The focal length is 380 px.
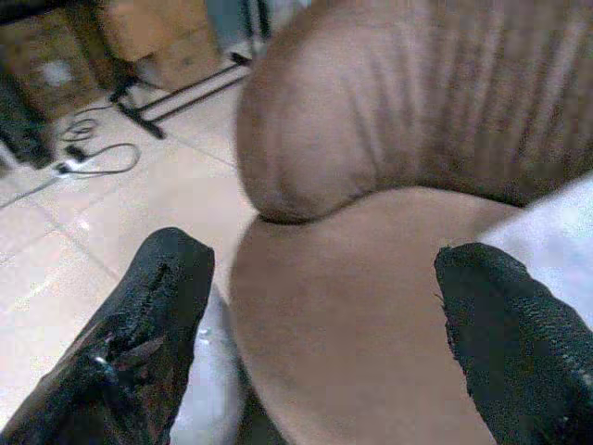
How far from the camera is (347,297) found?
1.678 ft

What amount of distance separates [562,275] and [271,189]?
37.5 centimetres

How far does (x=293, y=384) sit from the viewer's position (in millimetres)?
449

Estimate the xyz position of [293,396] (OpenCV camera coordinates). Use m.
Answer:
(-0.004, 0.208, 0.441)

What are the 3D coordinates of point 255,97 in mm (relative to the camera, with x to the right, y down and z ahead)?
(-58, -167, 520)

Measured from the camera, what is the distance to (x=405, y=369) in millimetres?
436

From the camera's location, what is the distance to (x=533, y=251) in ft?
1.441

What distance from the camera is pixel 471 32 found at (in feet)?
1.757

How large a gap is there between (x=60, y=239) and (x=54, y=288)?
18.4 centimetres

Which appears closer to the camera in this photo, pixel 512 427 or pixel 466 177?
pixel 512 427

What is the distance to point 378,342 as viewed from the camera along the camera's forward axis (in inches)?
18.20

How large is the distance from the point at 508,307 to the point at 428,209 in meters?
0.570

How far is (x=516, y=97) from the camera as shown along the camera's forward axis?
54.0 centimetres

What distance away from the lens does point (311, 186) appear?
57.8 centimetres

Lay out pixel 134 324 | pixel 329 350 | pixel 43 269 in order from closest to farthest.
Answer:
pixel 134 324 → pixel 329 350 → pixel 43 269

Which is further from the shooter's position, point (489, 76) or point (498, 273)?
point (489, 76)

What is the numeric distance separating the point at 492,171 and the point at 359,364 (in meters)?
0.373

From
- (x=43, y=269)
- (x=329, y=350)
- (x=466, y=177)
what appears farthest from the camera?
(x=43, y=269)

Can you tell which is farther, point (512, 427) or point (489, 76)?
point (489, 76)

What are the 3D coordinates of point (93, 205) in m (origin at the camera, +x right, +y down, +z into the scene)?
(-0.669, -0.044, 1.236)

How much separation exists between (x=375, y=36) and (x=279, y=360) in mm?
463

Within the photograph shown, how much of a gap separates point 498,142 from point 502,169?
44mm

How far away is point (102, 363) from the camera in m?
0.060
